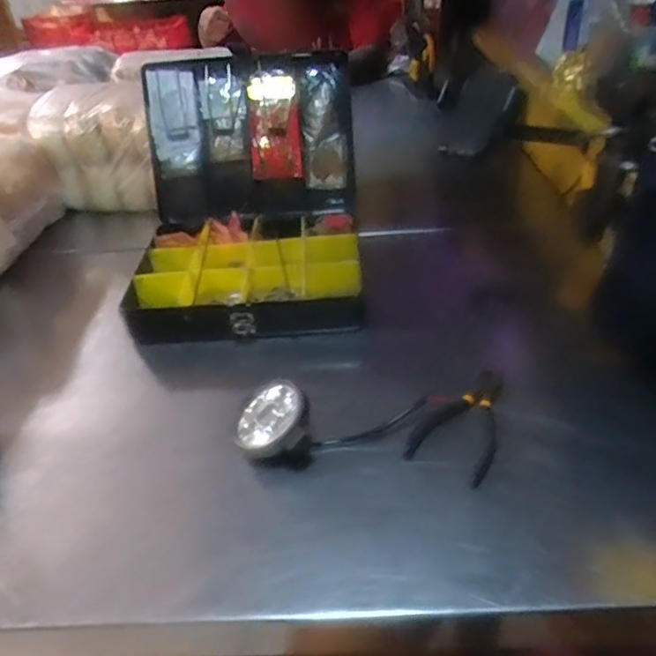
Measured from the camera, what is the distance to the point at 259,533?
512 mm

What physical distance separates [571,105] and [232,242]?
1.562 feet

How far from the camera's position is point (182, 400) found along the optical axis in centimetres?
65.2

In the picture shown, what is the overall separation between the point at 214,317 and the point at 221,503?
0.240 meters

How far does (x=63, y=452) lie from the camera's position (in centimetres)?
59.8

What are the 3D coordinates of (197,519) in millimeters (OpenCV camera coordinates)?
(-117, 172, 528)

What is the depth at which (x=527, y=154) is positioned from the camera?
3.471 ft

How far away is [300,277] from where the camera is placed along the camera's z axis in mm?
743

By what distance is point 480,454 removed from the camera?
1.805ft

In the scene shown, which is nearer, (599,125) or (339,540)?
(339,540)

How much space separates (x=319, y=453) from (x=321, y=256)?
321 millimetres

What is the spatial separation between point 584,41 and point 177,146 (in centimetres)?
57.7

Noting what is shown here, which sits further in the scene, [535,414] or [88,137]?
[88,137]

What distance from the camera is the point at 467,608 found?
43.5cm

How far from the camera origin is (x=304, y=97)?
86.2 cm

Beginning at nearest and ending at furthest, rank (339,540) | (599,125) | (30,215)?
(339,540)
(599,125)
(30,215)

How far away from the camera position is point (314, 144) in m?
0.875

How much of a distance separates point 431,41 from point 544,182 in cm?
58.4

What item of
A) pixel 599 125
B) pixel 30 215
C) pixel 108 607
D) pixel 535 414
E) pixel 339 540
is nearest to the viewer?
pixel 108 607

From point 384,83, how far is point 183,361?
4.438 feet

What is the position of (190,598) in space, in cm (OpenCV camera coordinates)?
(-10.7, 21.1, 45.9)

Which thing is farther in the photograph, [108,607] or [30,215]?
[30,215]

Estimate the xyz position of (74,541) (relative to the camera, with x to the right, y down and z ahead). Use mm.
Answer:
(-220, 186, 511)
